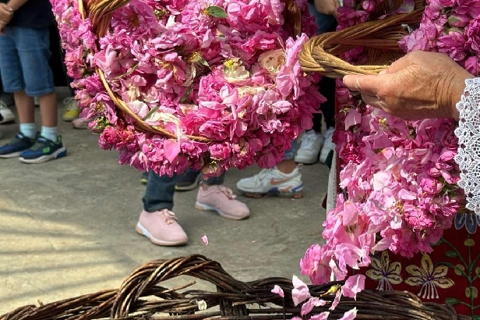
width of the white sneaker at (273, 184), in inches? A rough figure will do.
Close to 4 inches.

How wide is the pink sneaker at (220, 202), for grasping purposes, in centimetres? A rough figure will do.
That'd be about 10 centimetres.

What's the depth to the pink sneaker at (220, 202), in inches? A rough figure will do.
About 158 inches.

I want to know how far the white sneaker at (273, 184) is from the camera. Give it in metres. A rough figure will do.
It's about 4.23 metres away.

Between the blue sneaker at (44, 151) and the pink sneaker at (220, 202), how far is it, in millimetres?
Approximately 1031 millimetres.

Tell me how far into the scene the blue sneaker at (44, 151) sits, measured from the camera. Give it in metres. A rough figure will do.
That's 4.64 metres.

